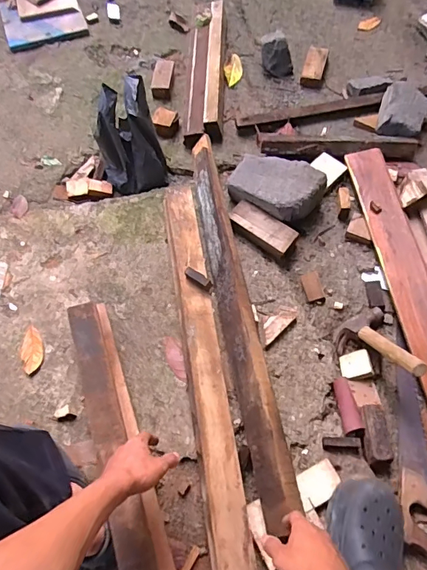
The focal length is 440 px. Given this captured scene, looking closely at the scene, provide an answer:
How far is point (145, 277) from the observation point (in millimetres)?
983

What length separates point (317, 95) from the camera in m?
1.230

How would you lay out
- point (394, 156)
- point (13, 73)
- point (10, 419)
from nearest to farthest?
point (10, 419), point (394, 156), point (13, 73)

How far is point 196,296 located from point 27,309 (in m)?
0.387

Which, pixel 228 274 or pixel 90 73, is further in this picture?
pixel 90 73

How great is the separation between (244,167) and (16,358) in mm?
653

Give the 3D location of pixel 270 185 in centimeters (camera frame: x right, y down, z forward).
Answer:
(12.7, -22.2, 97.5)

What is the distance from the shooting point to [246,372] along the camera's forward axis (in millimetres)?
816

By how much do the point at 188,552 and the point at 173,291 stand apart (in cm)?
49.2

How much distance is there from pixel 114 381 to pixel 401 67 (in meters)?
1.167

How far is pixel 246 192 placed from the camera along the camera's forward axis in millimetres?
991

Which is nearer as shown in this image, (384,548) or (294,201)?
(384,548)

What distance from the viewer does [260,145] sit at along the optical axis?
3.651ft

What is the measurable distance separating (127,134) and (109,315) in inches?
17.93

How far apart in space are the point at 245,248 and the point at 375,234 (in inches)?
11.36

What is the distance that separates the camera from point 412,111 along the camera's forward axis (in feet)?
3.498

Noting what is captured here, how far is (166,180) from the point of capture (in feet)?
3.710

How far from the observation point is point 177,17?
1.410m

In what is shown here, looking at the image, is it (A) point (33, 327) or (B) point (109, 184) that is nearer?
(A) point (33, 327)

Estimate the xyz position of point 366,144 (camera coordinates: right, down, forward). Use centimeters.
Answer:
(37.3, -34.2, 106.6)

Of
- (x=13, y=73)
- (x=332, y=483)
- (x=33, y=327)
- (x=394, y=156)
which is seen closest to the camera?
(x=332, y=483)

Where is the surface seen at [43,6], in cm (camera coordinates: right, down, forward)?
(-54.9, -89.9, 141.2)

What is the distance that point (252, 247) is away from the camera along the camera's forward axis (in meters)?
1.003
